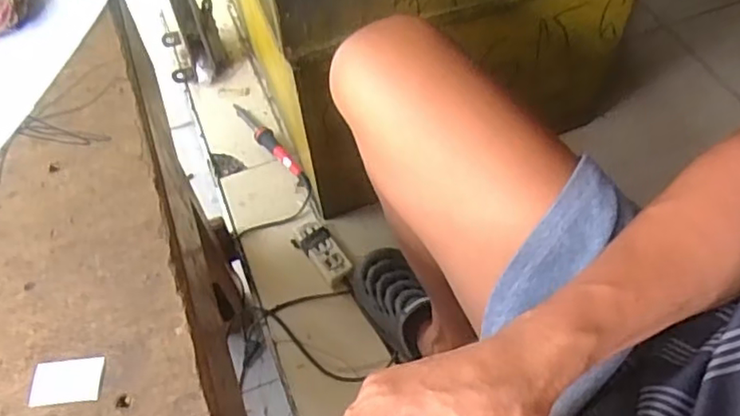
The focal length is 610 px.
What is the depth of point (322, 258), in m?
0.883
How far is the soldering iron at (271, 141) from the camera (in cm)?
100.4
